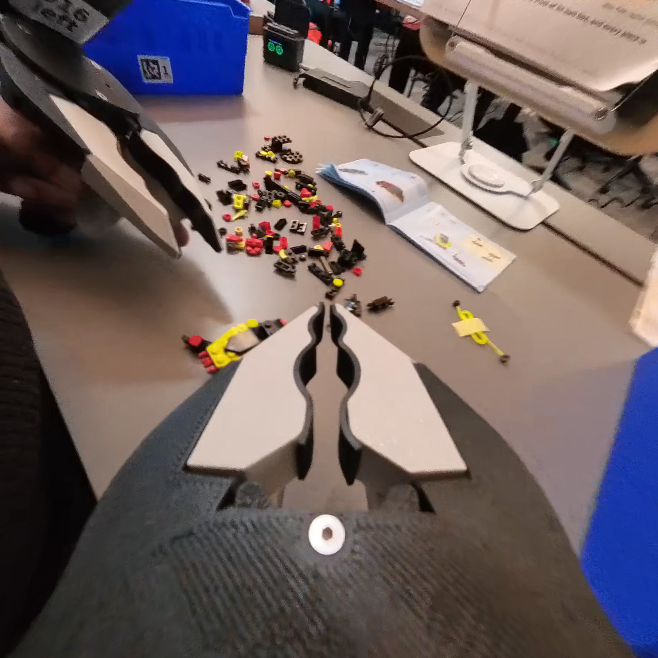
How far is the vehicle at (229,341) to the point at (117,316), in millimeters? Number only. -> 93
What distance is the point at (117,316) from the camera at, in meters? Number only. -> 0.218
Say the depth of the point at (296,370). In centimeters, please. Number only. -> 9.1
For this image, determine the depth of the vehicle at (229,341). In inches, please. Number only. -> 7.8
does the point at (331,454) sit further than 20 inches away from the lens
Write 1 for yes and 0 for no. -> 0
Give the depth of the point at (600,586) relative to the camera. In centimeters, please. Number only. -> 15.5
